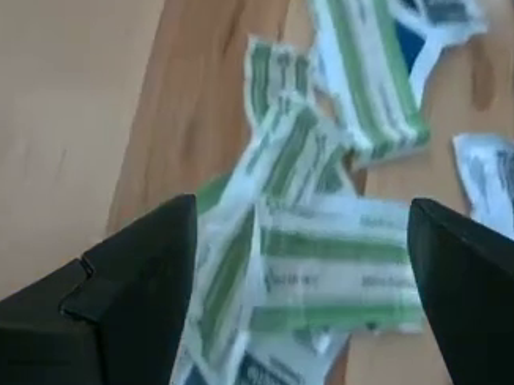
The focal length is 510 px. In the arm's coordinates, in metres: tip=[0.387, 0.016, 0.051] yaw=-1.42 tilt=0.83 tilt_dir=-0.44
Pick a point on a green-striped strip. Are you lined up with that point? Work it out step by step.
Green-striped strip: pixel (331, 265)
Going straight down, the gripper lands at: (223, 247)
Gap right in the picture ~ 0.039 m
Gap up in the picture ~ -0.004 m
Picture right, in the arm's axes = (cos(yaw), sin(yaw)) = (cos(-1.42), sin(-1.42)) = (0.150, -0.989)
Picture up, in the arm's axes = (-sin(yaw), cos(yaw)) = (0.989, 0.150)
Move = gap right * picture right + gap up * picture up = 0.039 * (0.150, -0.989) + (-0.004) * (0.989, 0.150) = (0.002, -0.039) m
New position = tip + move = (0.387, 0.016) + (0.002, -0.039) = (0.389, -0.023) m
Distance to move = sqrt(0.002**2 + (-0.039)**2) = 0.039 m
Lined up (within 0.02 m)? 0.039 >= 0.02, so no
